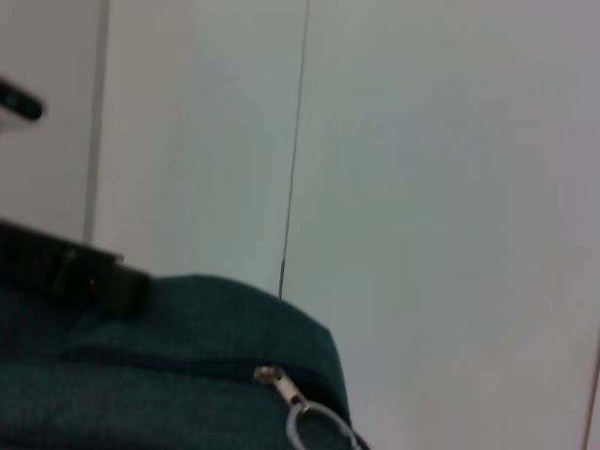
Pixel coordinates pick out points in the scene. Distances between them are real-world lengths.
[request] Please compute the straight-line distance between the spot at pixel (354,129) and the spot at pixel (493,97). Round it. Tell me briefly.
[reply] Best guess: 16 centimetres.
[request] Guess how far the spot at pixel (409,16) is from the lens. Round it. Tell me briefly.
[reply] 51 centimetres, roughly.
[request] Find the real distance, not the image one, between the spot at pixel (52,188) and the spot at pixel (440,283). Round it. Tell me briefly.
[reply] About 96 centimetres, straight-line.
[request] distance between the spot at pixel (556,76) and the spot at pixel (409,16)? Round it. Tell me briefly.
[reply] Straight line: 16 centimetres.
